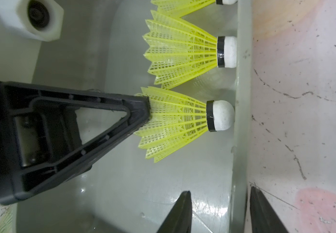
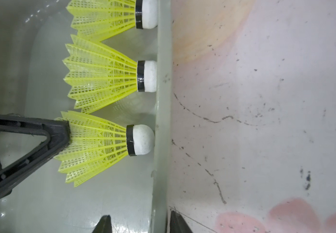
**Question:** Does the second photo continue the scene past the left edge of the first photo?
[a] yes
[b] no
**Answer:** b

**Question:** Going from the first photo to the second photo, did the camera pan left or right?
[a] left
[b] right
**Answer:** b

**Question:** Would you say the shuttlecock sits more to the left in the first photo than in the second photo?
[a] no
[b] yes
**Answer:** a

